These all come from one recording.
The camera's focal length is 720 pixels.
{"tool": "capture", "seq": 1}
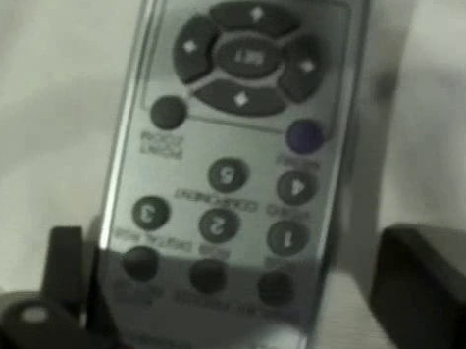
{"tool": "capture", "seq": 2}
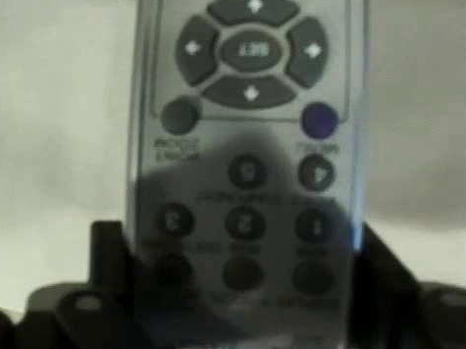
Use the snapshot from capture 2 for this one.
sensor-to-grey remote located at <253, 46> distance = 153 mm.
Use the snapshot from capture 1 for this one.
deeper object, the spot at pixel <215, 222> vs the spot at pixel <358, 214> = The spot at pixel <358, 214>.
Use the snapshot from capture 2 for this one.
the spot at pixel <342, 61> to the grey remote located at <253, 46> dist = 18 mm.
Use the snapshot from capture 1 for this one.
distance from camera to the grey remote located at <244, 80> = 150 mm.
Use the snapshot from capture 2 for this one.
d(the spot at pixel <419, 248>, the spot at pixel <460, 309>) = 104 mm.
